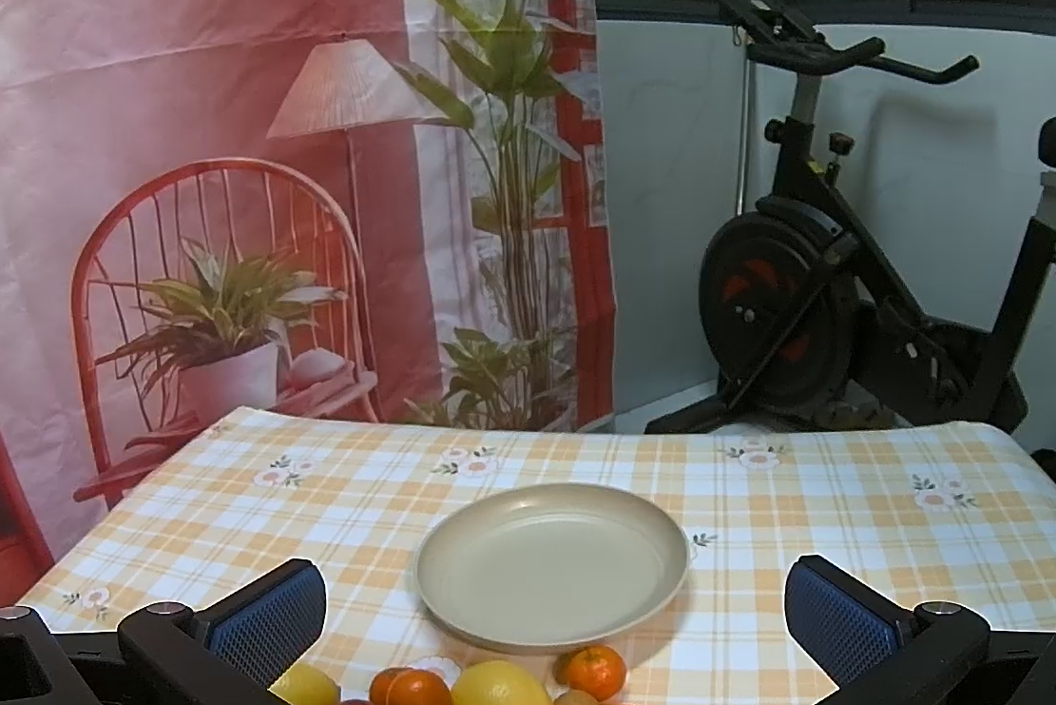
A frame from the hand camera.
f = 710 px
**Could the gripper sweep through the whole left half of the photo and hit the yellow lemon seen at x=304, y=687?**
Yes

**To tow the yellow lemon further from the centre of the photo, which side of it should the rope be tied to, left or right?**
Left

